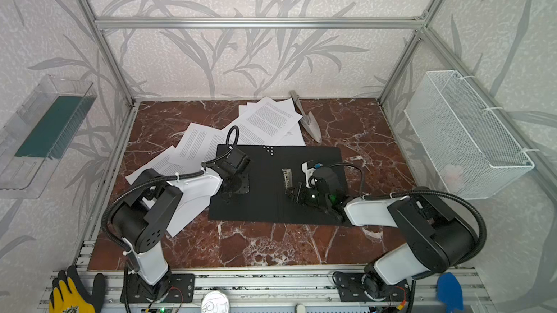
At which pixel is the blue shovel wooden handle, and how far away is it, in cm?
(449, 288), 76.6 cm
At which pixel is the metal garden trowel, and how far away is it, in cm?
(307, 119), 116.1 cm
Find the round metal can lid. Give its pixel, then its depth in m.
(215, 306), 0.681 m
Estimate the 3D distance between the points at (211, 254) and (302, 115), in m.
0.67
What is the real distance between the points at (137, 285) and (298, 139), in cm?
74.3
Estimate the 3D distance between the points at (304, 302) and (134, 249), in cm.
51.2
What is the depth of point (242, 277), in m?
0.79
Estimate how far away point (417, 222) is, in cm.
47.2
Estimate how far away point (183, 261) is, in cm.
80.3
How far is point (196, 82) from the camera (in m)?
1.21
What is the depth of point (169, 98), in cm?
127.1
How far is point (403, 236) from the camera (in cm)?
49.6
